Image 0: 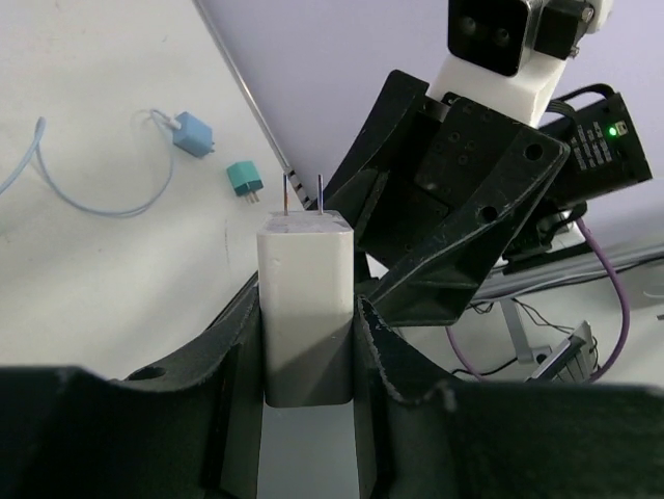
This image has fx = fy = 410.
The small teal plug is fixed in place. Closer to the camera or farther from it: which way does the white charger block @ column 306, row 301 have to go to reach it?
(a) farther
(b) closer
(a)

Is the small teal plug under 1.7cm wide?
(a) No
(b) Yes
(a)

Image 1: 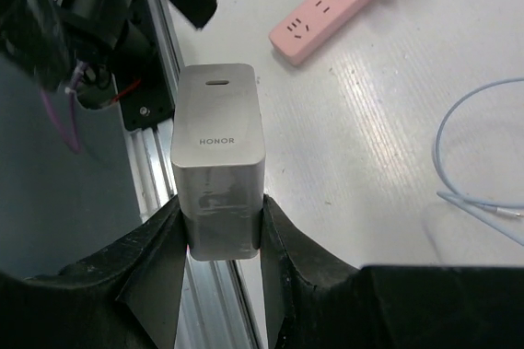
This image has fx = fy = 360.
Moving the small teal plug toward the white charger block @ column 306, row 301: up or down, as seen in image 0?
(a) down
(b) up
(a)

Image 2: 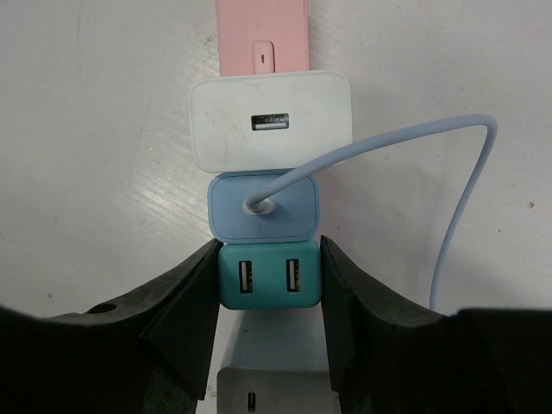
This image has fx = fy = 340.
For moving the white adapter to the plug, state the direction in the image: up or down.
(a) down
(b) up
(a)

